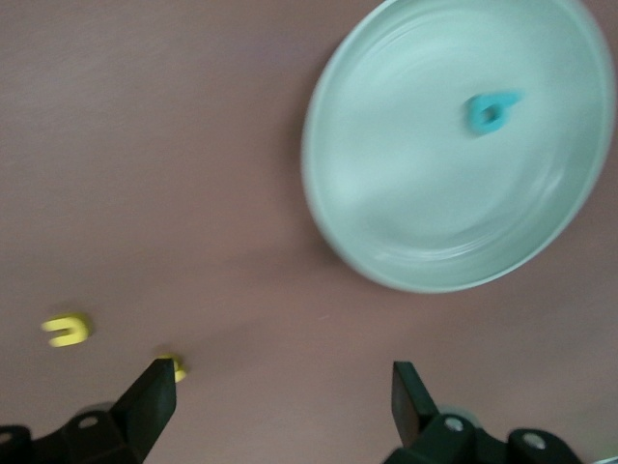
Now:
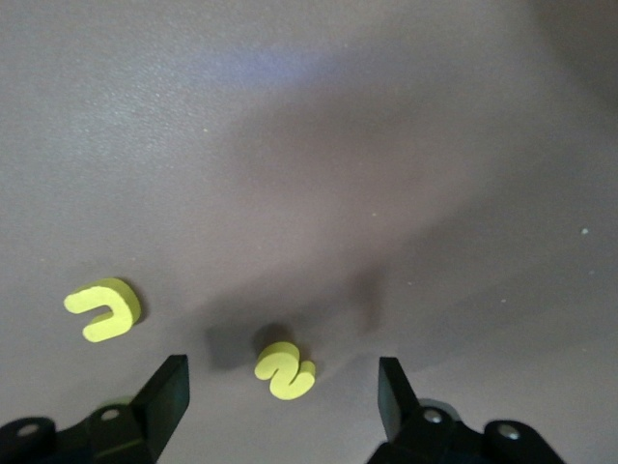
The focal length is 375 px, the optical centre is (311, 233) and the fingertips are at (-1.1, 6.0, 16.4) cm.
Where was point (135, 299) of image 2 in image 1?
[88, 324]
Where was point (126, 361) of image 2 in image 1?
[74, 358]
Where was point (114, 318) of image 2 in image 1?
[72, 335]
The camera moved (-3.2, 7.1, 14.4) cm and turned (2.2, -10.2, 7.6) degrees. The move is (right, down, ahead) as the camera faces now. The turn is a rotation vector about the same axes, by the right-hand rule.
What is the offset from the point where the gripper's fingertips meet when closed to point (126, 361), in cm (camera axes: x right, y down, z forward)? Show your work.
Same point in image 1: (74, 358)
Lens distortion: small
Without the rotation = (74, 358) rotated by (-2.2, 10.2, -7.6) degrees = (174, 387)
Shift in x = 174 − 126 = 48 px
Pixels from centre = 174 − 311 = -137 px
Depth = (focal length × move right − pixels from centre × move ahead) / shift = (375 × (-3.2) − (-137) × 14.4) / 48 = (-1200 − (-1972.8)) / 48 = 772.8 / 48 = 16.1 cm
Right of the camera = (x − centre x) × depth / focal length = (126 − 311) × 16.1 / 375 = -7.9 cm
Down from the camera = (y − centre y) × depth / focal length = (361 − 233) × 16.1 / 375 = 5.5 cm
From the fingertips = (right, down, depth) − fingertips = (-7.9, 5.5, 16.1) − (-1.1, 6.0, 16.4) = (-6.8, -0.5, -0.3) cm
If I closed now, would that point be between the fingertips? no
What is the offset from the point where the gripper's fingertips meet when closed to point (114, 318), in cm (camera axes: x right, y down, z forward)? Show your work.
Same point in image 1: (72, 335)
Lens distortion: small
Without the rotation = (72, 335) rotated by (-2.2, 10.2, -7.6) degrees = (170, 365)
Shift in x = 170 − 114 = 56 px
Pixels from centre = 170 − 311 = -141 px
Depth = (focal length × move right − pixels from centre × move ahead) / shift = (375 × (-3.2) − (-141) × 14.4) / 56 = (-1200 − (-2030.4)) / 56 = 830.4 / 56 = 14.8 cm
Right of the camera = (x − centre x) × depth / focal length = (114 − 311) × 14.8 / 375 = -7.8 cm
Down from the camera = (y − centre y) × depth / focal length = (318 − 233) × 14.8 / 375 = 3.4 cm
From the fingertips = (right, down, depth) − fingertips = (-7.8, 3.4, 14.8) − (-1.1, 6.0, 16.4) = (-6.7, -2.6, -1.6) cm
If I closed now, would that point be between the fingertips? no
